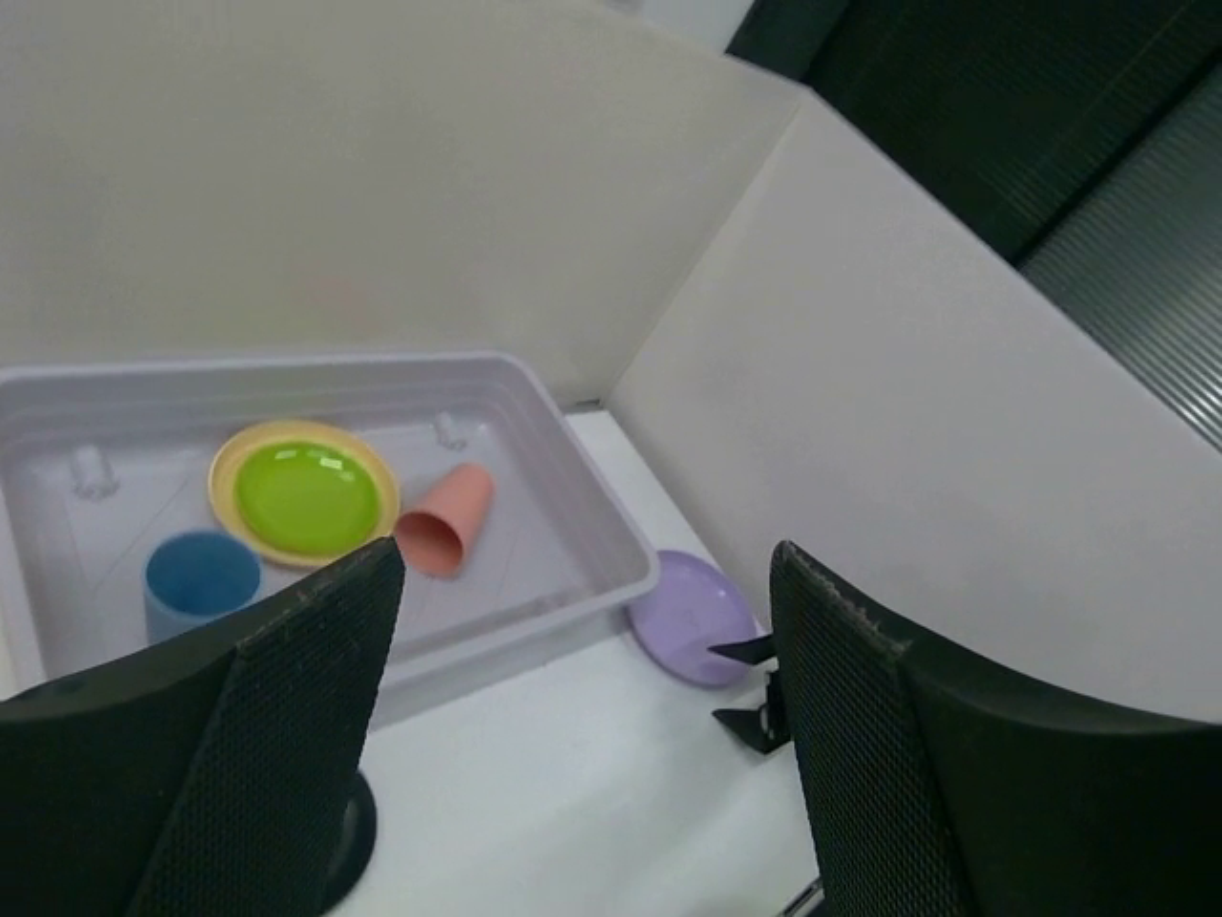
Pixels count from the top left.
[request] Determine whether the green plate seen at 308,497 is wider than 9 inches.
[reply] No
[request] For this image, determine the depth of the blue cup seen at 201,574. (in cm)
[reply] The depth is 63.1 centimetres.
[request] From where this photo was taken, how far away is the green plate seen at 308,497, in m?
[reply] Its depth is about 0.835 metres.
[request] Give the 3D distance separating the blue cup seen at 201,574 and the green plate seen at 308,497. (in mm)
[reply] ~212 millimetres
